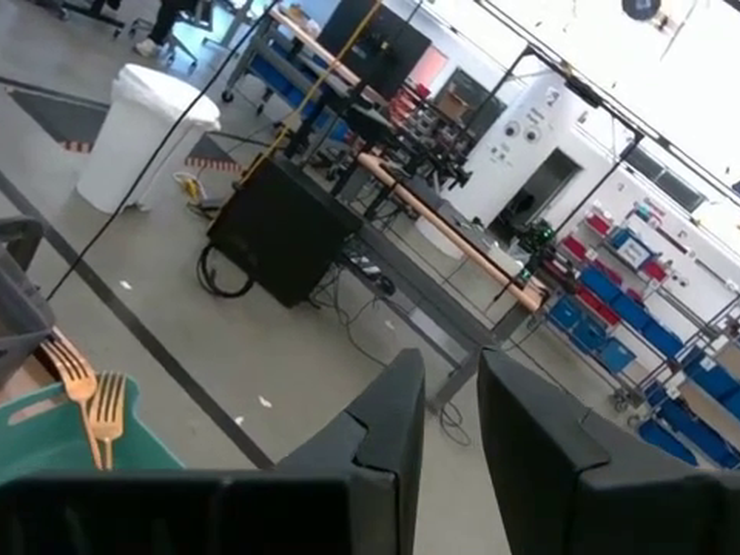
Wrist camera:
**Question:** Relative to the gripper, is the gold utensil at 111,384 on the left?
a. Yes
b. No
**Answer:** a

**Question:** My fingers vs the teal bin at 13,449: how far apart, left to right?
a. 321 mm to the right
b. 321 mm to the left
**Answer:** b

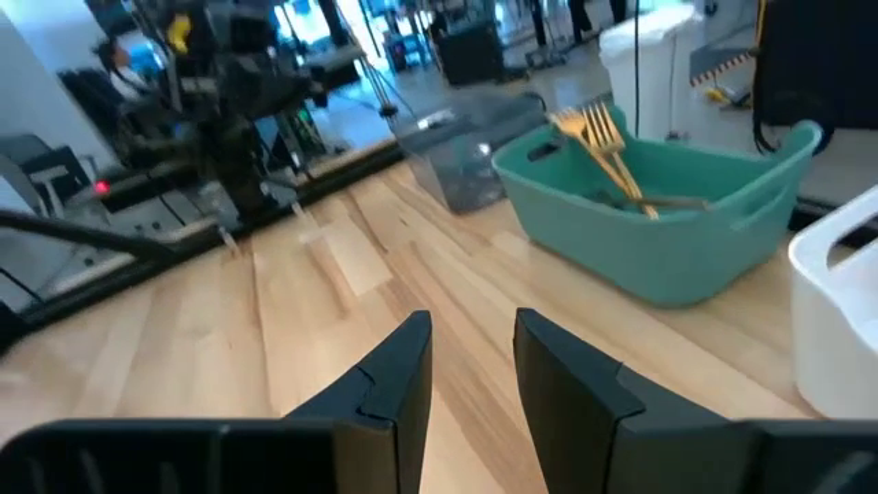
**Question:** Relative to the gripper, is the white bin at 833,314 on the left?
a. Yes
b. No
**Answer:** b

**Question:** My fingers vs the teal bin at 672,258: how far apart, left to right?
a. 128 mm to the right
b. 128 mm to the left
**Answer:** a

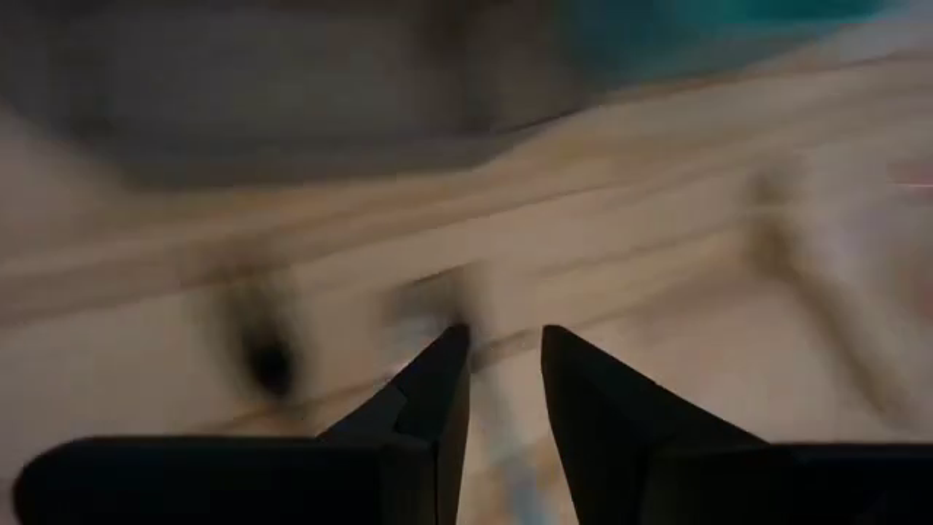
**Question:** Relative to the gripper, is the teal bin at 639,41 on the left?
a. No
b. Yes
**Answer:** a

